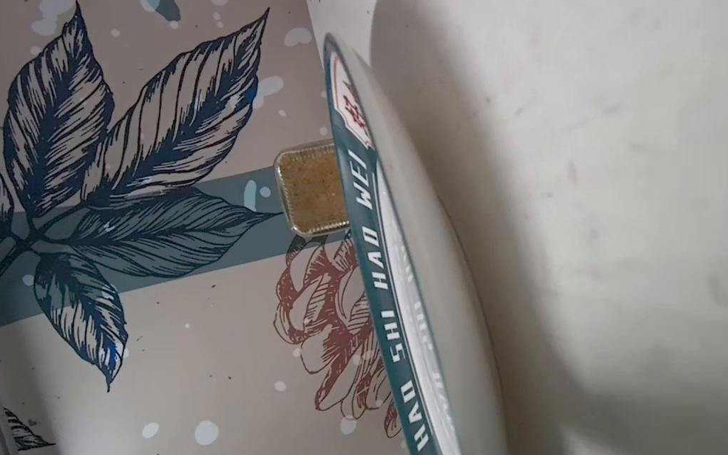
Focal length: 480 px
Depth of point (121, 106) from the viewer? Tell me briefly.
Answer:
Looks like 0.529 metres.
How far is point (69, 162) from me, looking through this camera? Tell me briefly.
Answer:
0.527 metres.
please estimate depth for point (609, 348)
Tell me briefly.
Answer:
About 0.058 metres from the camera.
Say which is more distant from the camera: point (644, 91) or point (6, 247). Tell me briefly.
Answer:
Point (6, 247), I'd say.
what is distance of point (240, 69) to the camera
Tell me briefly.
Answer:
Looks like 0.533 metres.
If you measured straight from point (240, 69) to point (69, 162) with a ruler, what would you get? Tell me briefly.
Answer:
0.176 metres or so.
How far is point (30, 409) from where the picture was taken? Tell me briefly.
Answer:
Maybe 0.525 metres.
